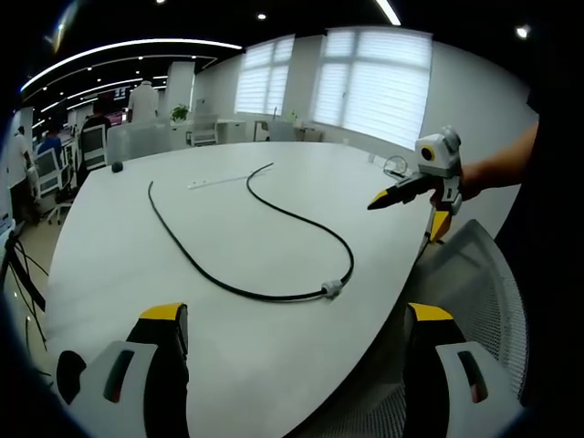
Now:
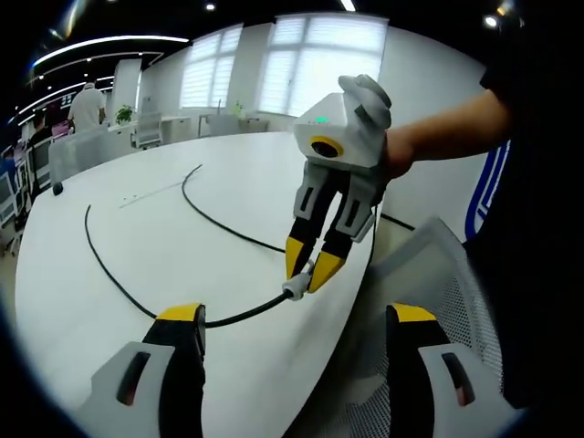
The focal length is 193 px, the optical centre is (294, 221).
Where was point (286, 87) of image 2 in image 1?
[341, 99]
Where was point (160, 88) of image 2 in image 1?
[214, 92]
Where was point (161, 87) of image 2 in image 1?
[215, 90]
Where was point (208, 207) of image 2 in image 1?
[275, 200]
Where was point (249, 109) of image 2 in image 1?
[304, 118]
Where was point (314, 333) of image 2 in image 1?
[367, 311]
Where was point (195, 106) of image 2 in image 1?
[251, 111]
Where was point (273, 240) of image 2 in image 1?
[335, 233]
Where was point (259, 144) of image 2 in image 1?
[317, 153]
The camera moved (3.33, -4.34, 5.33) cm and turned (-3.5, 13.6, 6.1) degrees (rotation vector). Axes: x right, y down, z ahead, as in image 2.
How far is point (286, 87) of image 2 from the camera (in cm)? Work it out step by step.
In image 1: (341, 99)
Lens distortion: too large to triangulate
Depth: about 244.7 cm
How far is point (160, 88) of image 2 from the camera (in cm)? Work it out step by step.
In image 1: (214, 92)
Lens distortion: too large to triangulate
Depth: about 375.8 cm
